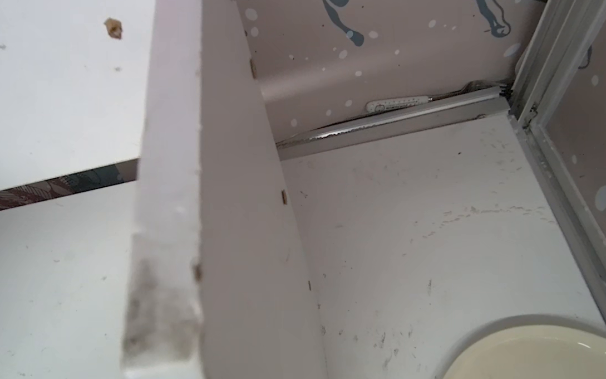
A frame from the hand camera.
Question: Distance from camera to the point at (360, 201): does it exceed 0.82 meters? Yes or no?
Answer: no

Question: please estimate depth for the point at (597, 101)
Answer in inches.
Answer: ~18.2 inches

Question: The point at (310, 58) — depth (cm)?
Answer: ~50.1 centimeters

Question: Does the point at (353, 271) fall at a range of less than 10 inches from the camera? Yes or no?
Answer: no

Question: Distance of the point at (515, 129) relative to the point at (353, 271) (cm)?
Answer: ~26.5 centimeters

